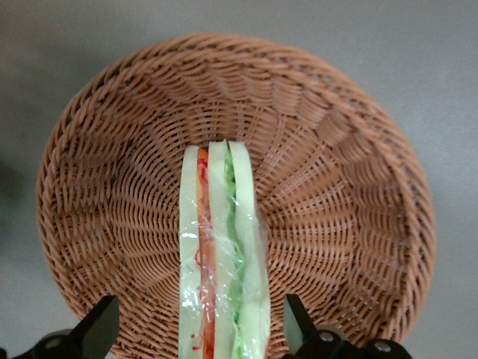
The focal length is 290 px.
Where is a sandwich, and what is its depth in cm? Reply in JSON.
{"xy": [225, 298], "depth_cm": 16.1}
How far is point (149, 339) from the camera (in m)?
0.269
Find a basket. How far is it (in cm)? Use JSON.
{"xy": [344, 200], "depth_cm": 22.7}
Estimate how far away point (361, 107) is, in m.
0.168
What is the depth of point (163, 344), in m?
0.271
